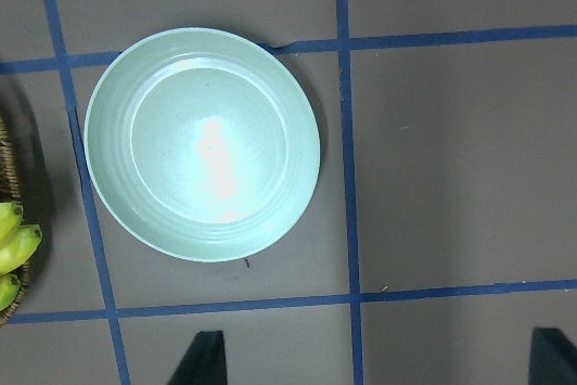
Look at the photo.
In gripper-forward terms, how far away is the plate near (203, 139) from the tips, in centimeters? Just the number.
=> 29.6
How much left-right adjustment before the fingers are lined up with the plate, in centimeters?
=> 13.8 to the left
Tell me the up/down offset of the plate relative to the end effector's line of sight in the wrist image. Report lengths in centimeters.
=> 4.6 up
